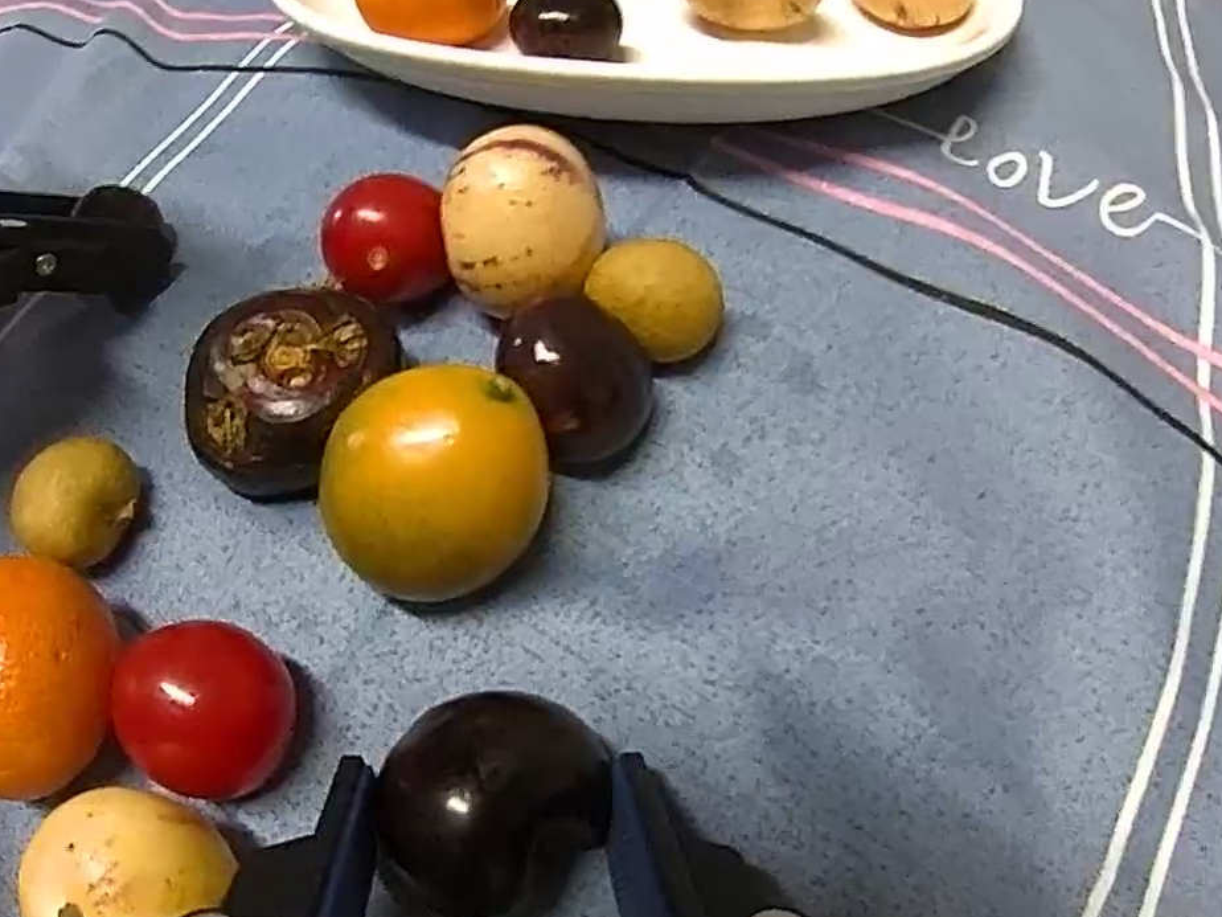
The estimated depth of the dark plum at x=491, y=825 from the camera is 4 inches.
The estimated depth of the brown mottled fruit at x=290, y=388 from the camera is 6 inches.
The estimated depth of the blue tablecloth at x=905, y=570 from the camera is 5 inches.
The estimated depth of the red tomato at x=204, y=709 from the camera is 5 inches.
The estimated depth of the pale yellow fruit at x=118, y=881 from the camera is 4 inches.
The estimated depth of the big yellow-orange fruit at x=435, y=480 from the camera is 5 inches.
